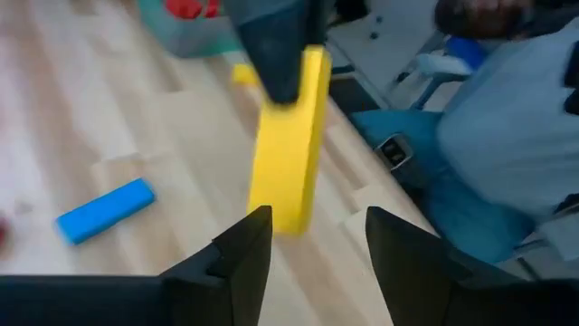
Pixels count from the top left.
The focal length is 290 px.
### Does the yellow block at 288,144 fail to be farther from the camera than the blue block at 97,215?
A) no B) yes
B

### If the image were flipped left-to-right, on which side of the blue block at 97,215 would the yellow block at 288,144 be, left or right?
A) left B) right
A

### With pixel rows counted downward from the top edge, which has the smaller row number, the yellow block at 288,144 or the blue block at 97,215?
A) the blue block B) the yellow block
B

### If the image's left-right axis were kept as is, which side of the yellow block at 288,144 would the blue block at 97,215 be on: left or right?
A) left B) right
A

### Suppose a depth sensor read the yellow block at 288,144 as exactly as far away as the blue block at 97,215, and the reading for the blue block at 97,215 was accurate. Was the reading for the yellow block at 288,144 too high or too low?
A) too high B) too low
A

